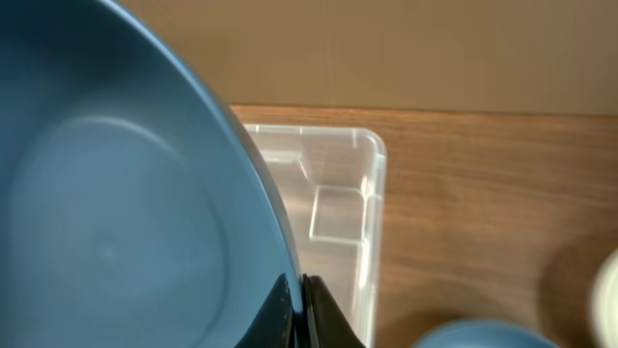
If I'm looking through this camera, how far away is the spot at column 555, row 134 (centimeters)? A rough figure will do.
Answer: Depth: 42 cm.
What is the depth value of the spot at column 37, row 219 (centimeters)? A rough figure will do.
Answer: Its depth is about 13 cm.
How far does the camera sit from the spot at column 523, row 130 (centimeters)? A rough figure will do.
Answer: It's about 43 cm away.
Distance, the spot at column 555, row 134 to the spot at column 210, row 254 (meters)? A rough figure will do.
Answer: Estimated: 0.49 m.
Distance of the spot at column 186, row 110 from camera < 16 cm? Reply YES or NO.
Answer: YES
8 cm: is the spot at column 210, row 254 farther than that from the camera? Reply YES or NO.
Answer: YES
